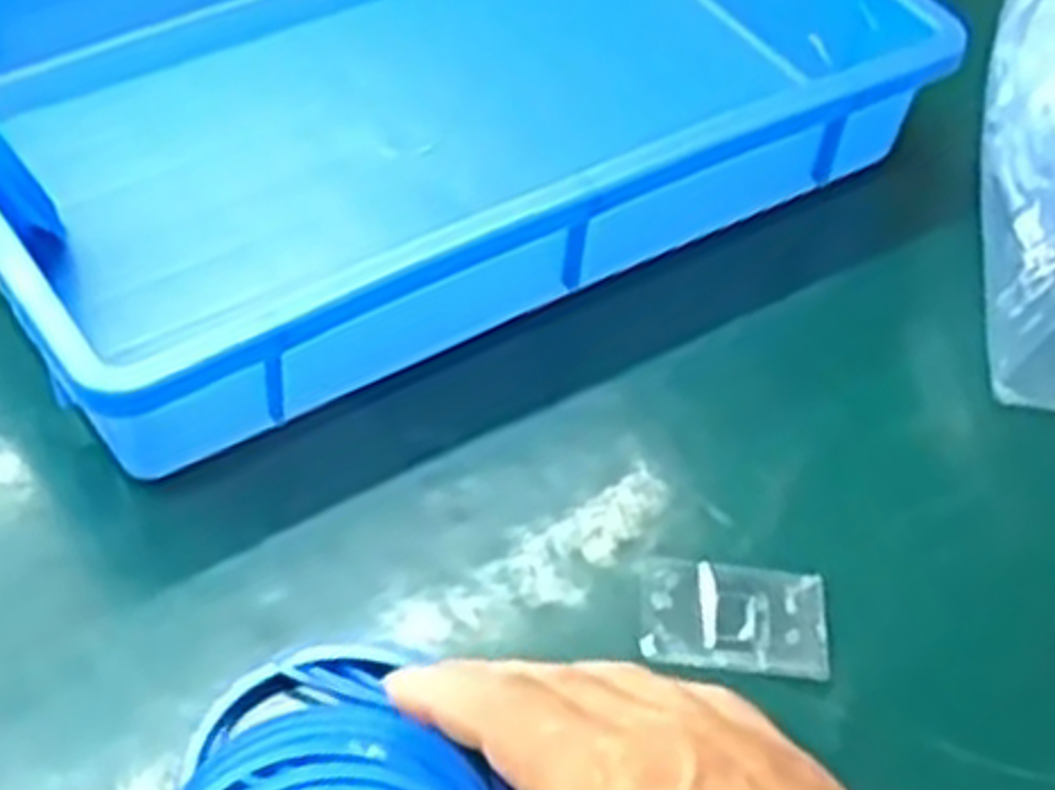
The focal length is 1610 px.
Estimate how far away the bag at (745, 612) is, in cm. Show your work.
Edges: (639, 608), (827, 628)
Actual size ~ 6.0 cm
Size in the image = sqrt((827 - 639)**2 + (628 - 608)**2) = 189 px
Depth = focal length * actual size / size in the image = 1610 * 6.0 / 189 = 51.1 cm
